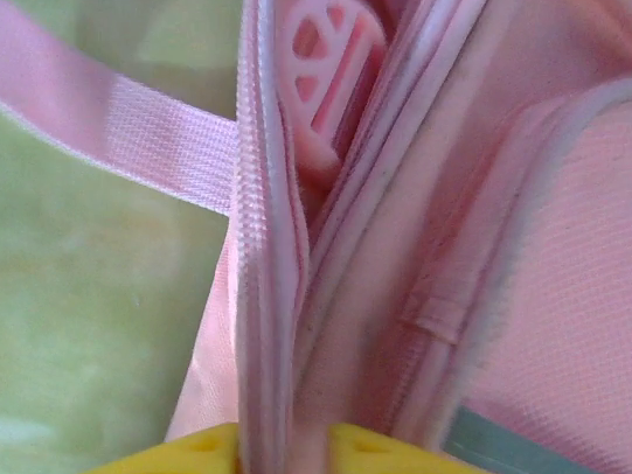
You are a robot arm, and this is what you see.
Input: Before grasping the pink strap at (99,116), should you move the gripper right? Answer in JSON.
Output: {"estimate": false}
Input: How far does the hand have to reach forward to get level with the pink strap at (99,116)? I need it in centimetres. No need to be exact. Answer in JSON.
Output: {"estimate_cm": 6}
